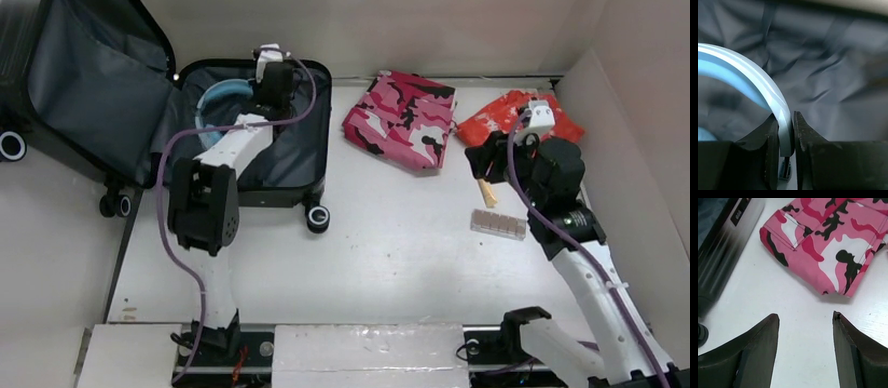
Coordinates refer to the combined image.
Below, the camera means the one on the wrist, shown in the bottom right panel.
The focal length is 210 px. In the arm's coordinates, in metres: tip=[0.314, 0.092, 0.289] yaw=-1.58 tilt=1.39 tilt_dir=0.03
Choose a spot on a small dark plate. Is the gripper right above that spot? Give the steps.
Small dark plate: at (741, 206)
Going straight down, the gripper lands at: (843, 372)
Gap right in the image ≈ -0.201 m
Gap up in the image ≈ 0.359 m
Image right, in the arm's axes = (cos(yaw), sin(yaw)) = (cos(-1.58), sin(-1.58)) = (-0.009, -1.000)
Image up, in the arm's axes = (-sin(yaw), cos(yaw)) = (1.000, -0.009)
Move = gap right × image right + gap up × image up = -0.201 × (-0.009, -1.000) + 0.359 × (1.000, -0.009) = (0.361, 0.198) m
Target = tip + move = (0.314, 0.092) + (0.361, 0.198) = (0.675, 0.290) m
Length of the move = √(0.361² + 0.198²) = 0.412 m
Lined up (within 0.02 m)? 0.412 ≥ 0.02, so no
